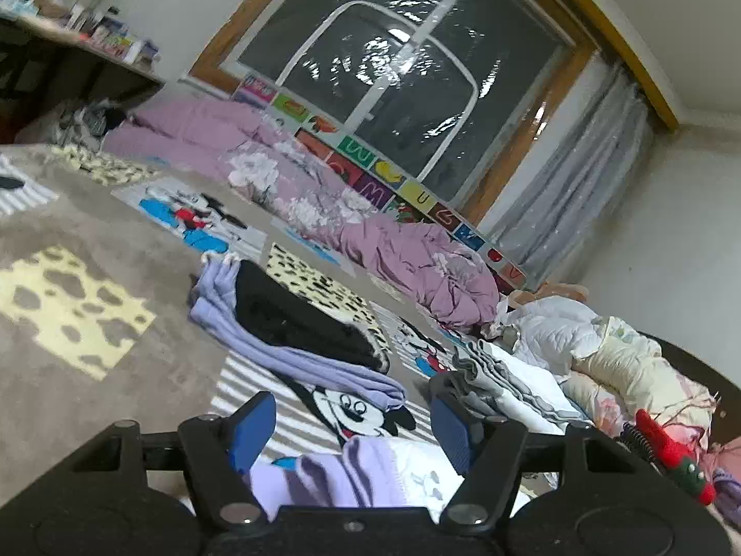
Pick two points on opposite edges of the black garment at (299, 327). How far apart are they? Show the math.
Actual size ≈ 16.9 cm
Edges: (235, 287), (357, 364)
Apparent size = sqrt((357 - 235)^2 + (364 - 287)^2) = 144 px
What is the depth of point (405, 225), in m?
1.654
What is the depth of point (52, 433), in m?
0.155
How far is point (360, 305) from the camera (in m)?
0.857
